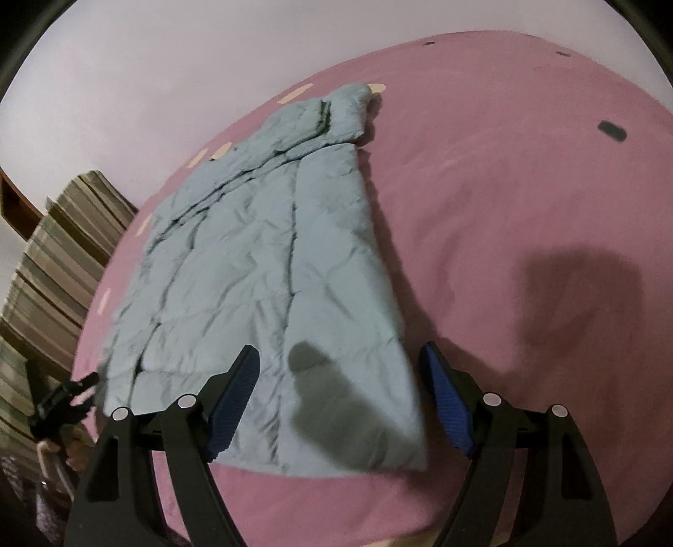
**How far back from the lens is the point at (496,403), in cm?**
6.7 cm.

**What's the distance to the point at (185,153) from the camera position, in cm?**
73.9 cm.

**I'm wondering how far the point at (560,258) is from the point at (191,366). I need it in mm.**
242 mm.

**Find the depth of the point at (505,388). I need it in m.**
0.092 m.

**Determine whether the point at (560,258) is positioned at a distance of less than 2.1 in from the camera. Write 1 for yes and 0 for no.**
0

